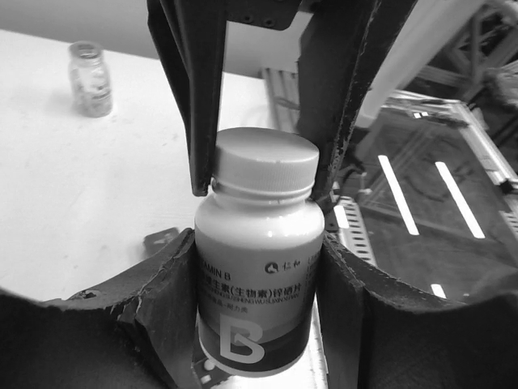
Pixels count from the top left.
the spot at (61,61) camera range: 52.4cm
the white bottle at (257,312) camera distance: 11.2cm
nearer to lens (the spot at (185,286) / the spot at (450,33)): The spot at (185,286)
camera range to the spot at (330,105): 10.4cm
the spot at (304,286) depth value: 11.7cm
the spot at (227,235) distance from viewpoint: 10.7cm
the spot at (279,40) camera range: 65.1cm
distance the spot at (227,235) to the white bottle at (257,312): 3.0cm
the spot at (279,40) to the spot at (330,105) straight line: 62.0cm
